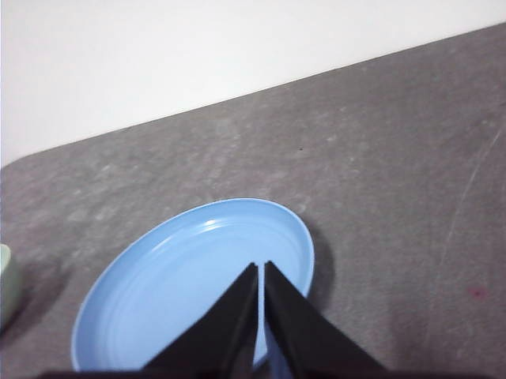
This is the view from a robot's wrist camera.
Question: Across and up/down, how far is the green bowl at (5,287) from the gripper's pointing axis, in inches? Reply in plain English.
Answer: It's 9.5 in left and 5.4 in down in the gripper's frame.

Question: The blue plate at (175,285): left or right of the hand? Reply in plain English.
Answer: Left, as far as I can tell.

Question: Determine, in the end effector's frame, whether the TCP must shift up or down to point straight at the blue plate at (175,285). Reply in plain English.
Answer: Shift down.

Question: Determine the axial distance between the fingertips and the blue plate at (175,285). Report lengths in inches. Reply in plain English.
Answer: The blue plate at (175,285) is 6.4 in ahead.

